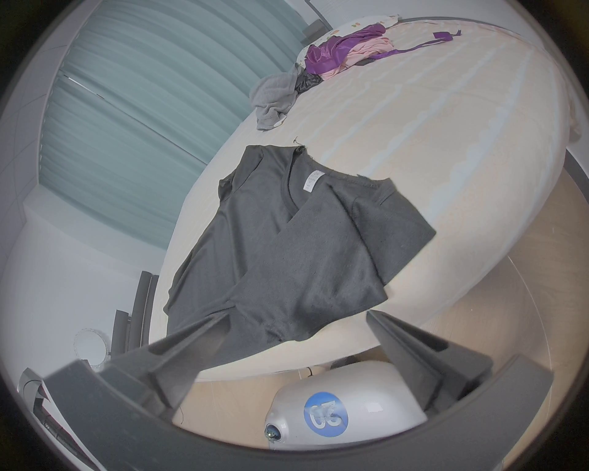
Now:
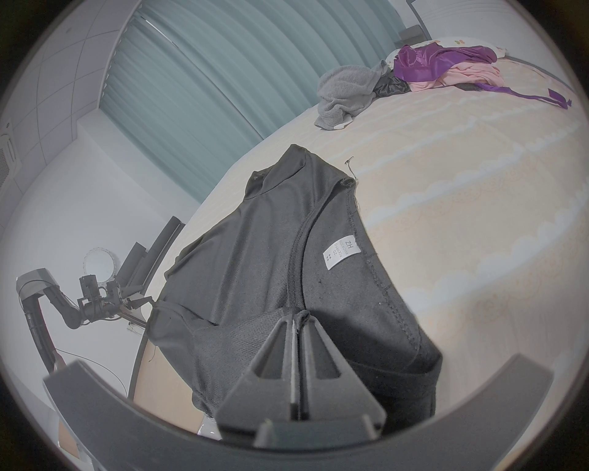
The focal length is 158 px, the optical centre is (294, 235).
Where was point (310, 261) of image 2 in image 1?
[297, 196]
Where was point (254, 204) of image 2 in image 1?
[232, 200]
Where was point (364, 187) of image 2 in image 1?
[311, 147]
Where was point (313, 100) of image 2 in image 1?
[241, 114]
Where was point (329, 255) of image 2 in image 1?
[307, 185]
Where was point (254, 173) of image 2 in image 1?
[221, 181]
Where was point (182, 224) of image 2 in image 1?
[155, 275]
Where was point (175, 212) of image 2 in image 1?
[144, 267]
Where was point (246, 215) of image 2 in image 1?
[230, 209]
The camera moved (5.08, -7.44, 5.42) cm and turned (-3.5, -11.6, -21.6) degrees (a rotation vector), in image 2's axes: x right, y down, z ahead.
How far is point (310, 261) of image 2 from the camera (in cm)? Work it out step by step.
Match in image 1: (297, 196)
Lens distortion: small
With the camera's turn undone = (297, 196) rotated by (3.5, 11.6, 21.6) degrees = (346, 194)
Disparity in y = 194 - 261 = -67 px
Pixels from centre = 194 - 235 = -41 px
Depth = (focal length * move down - pixels from centre * move ahead) / disparity = (158 * (-7.44) - (-41) * 5.42) / (-67) = (-1175.52 - (-222.22)) / (-67) = -953.3 / (-67) = 14.2 cm
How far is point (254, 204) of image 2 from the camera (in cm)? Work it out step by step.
Match in image 1: (232, 200)
Lens distortion: small
With the camera's turn undone = (232, 200) rotated by (3.5, 11.6, 21.6) degrees = (283, 178)
Disparity in x = 283 - 254 = 29 px
Pixels from centre = 283 - 294 = -11 px
Depth = (focal length * move right - pixels from centre * move ahead) / disparity = (158 * 5.08 - (-11) * 5.42) / 29 = (802.64 - (-59.62)) / 29 = 862.26 / 29 = 29.7 cm
